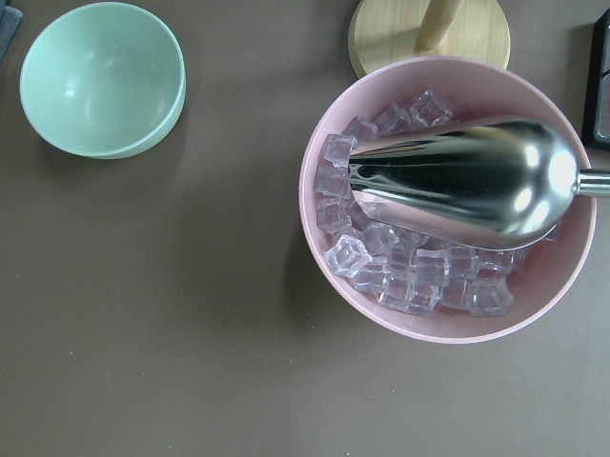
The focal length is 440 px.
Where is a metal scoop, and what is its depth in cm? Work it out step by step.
Location: (490, 186)
Edge pixels: (475, 125), (485, 247)
Apparent size = √((485 - 475)² + (247 - 125)²) = 122 px
Real size ≈ 8.4 cm
Depth = focal length × real size / apparent size = 440 × 8.4 / 122 = 30.3 cm
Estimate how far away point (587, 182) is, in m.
0.282
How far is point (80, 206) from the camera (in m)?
0.400
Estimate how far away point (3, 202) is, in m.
0.401
